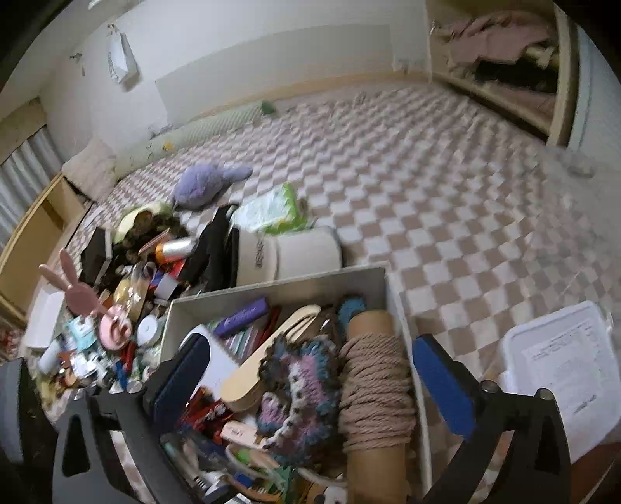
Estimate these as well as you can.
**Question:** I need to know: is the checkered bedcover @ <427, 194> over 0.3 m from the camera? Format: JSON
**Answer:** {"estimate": true}

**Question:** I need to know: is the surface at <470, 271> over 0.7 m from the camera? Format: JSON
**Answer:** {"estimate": false}

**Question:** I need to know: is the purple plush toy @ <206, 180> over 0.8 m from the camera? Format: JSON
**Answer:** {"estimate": false}

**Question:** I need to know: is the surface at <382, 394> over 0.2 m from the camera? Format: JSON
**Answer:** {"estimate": false}

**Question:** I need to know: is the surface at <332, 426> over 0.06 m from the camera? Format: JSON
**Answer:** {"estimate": true}

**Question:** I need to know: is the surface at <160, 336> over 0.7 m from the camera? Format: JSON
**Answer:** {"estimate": false}

